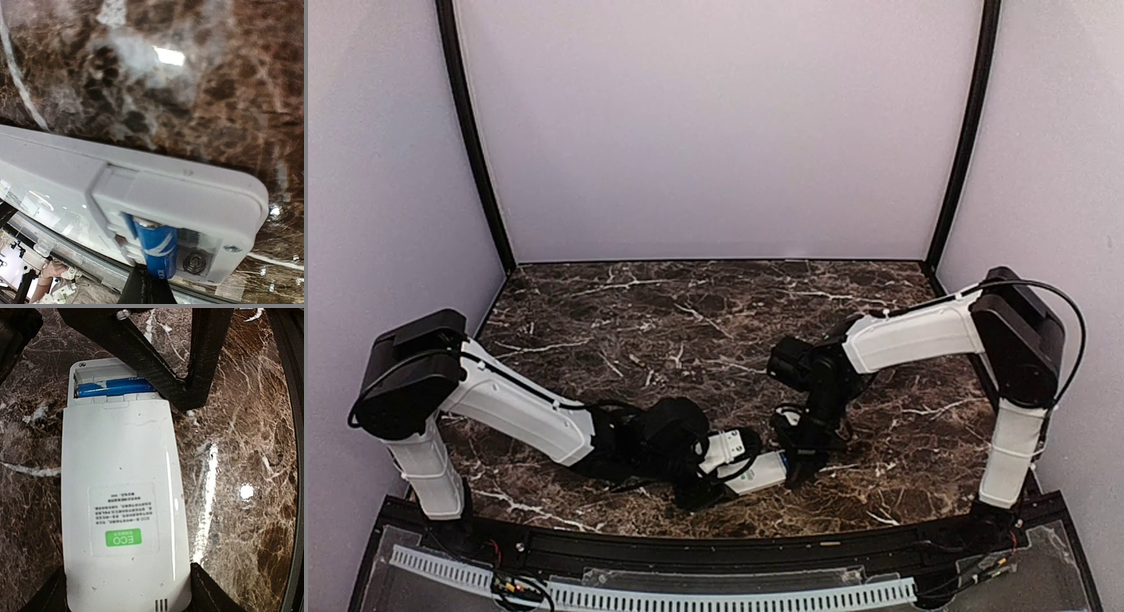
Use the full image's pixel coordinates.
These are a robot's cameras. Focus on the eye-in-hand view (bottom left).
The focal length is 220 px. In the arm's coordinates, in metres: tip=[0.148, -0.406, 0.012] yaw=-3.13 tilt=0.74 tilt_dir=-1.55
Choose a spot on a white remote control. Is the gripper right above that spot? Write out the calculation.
White remote control: pixel (120, 499)
Going straight down, the gripper lands at: (129, 576)
Gap right in the picture ~ -0.004 m
Gap up in the picture ~ 0.036 m
Picture right, in the arm's axes = (cos(yaw), sin(yaw)) = (cos(-3.13), sin(-3.13)) = (-1.000, -0.012)
Picture up, in the arm's axes = (-sin(yaw), cos(yaw)) = (0.012, -1.000)
Move = gap right * picture right + gap up * picture up = -0.004 * (-1.000, -0.012) + 0.036 * (0.012, -1.000) = (0.004, -0.036) m
Target = tip + move = (0.148, -0.406) + (0.004, -0.036) = (0.152, -0.442) m
Length of the move = sqrt(0.004**2 + (-0.036)**2) = 0.036 m
Lined up (within 0.02 m)? 0.036 >= 0.02, so no
